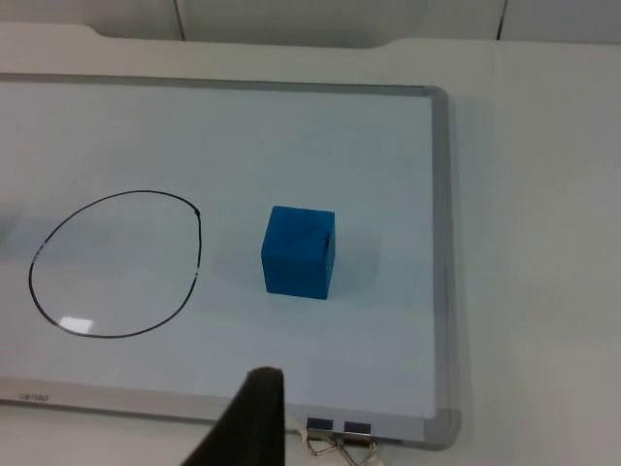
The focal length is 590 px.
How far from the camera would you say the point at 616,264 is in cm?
48.4

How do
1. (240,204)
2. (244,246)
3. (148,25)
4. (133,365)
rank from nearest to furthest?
(133,365) < (244,246) < (240,204) < (148,25)

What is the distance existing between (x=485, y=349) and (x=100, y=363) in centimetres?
28.5

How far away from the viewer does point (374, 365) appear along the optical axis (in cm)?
42.8

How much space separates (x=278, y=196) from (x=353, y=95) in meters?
0.167

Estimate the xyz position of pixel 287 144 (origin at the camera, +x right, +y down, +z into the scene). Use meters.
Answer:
(-0.022, -0.106, 0.590)

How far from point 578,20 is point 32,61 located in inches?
25.52

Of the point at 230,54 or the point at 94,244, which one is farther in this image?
the point at 230,54

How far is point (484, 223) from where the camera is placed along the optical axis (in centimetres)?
51.8

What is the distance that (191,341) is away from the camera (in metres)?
0.448

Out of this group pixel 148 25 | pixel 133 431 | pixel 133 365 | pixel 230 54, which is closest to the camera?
pixel 133 431

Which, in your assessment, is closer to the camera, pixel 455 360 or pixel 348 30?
pixel 455 360

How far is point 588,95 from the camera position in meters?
0.628

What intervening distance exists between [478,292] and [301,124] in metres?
0.256

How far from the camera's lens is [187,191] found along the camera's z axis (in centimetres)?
55.2

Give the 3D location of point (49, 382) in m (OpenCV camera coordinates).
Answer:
(-0.188, 0.097, 0.433)

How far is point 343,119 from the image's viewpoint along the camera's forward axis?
2.001ft

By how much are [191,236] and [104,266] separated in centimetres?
7.6

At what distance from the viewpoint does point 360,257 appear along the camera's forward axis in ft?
1.614

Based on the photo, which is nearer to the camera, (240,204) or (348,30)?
(240,204)

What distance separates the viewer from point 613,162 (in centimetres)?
56.0

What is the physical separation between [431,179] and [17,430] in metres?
0.392

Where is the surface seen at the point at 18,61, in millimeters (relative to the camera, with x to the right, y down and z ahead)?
(-350, -227, 719)
